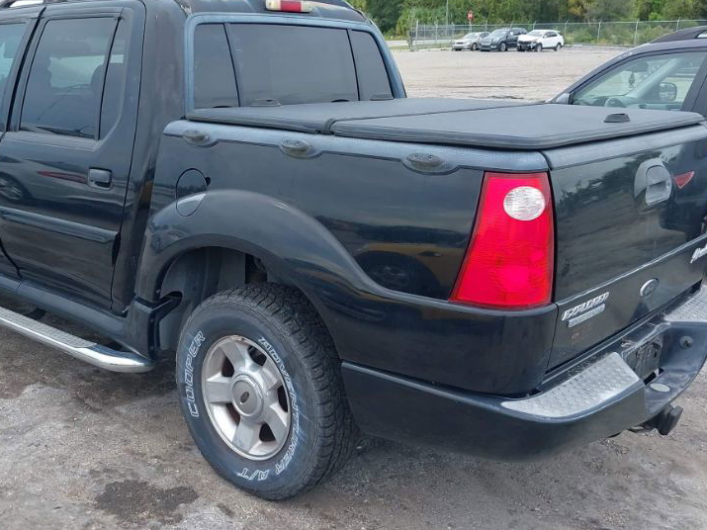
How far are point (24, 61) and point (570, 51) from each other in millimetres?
50784

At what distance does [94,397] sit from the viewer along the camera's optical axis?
160 inches

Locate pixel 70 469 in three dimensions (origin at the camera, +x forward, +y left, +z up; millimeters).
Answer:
(3406, 1155, -835)

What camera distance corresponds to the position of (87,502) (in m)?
3.17

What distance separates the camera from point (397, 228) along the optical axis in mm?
2615

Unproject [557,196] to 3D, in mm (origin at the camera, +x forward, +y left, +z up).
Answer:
(2541, -596, 203)

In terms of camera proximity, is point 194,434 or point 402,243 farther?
point 194,434

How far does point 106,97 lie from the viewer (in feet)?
11.7

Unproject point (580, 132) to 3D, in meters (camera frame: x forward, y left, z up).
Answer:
(2.71, -0.71, 0.41)

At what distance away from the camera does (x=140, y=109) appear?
3.41 metres

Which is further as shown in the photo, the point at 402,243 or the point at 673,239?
the point at 673,239

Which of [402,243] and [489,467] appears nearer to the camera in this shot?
[402,243]

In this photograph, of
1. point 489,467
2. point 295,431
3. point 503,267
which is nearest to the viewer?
point 503,267

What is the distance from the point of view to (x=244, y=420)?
3211mm

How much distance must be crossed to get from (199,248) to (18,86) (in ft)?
4.87

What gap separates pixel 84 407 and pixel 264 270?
4.27 feet

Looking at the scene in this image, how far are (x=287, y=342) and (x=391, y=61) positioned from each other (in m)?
2.29

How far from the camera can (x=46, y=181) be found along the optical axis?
3.74 metres

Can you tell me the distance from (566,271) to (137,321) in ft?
5.82

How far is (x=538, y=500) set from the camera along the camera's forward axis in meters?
3.35

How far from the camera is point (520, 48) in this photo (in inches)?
2080

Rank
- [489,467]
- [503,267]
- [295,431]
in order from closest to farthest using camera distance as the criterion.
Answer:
[503,267]
[295,431]
[489,467]

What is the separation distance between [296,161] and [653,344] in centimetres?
152
